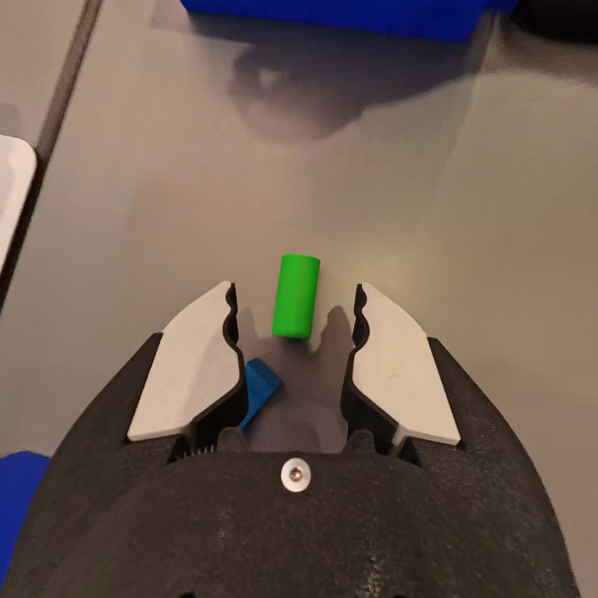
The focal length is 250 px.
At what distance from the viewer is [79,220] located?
0.244 meters

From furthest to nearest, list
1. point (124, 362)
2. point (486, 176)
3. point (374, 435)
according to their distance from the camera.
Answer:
point (124, 362), point (486, 176), point (374, 435)

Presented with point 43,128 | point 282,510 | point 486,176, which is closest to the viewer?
point 282,510

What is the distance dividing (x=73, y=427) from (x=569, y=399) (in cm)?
28.0

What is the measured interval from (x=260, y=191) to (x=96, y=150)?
175mm

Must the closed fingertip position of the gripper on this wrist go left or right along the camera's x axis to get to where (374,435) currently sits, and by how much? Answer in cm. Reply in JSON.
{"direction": "right", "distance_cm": 2.1}

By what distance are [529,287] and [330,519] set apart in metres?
0.228

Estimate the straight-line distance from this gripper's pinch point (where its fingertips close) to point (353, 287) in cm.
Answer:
7.7

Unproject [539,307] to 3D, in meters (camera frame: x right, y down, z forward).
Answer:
(0.181, 0.006, 0.188)

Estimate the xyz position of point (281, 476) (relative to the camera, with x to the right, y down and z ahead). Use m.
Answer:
(-0.004, 0.035, 0.049)

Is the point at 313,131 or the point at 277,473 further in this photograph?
the point at 313,131

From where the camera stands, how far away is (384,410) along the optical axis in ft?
0.216

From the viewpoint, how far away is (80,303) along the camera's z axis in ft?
0.779

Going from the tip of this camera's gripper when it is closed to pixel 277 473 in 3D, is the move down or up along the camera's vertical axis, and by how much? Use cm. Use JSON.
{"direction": "down", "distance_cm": 4.2}

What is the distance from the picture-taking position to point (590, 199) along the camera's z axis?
0.620ft

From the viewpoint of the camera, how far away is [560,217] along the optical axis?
0.626ft

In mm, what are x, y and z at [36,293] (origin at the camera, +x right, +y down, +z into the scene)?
(-255, -5, 244)

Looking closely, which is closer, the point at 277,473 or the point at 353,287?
the point at 277,473

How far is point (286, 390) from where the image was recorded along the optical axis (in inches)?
8.18

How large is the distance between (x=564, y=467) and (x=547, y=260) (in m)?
0.149

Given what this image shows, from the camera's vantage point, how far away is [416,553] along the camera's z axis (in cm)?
4.0

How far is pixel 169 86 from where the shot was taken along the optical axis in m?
0.244

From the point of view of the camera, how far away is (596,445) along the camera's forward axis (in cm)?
17.7

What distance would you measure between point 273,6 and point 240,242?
209 mm

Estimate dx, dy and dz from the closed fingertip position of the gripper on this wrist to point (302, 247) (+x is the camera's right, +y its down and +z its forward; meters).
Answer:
(0.003, -0.036, 0.071)

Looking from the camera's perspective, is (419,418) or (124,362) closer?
(419,418)

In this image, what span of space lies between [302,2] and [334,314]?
0.864ft
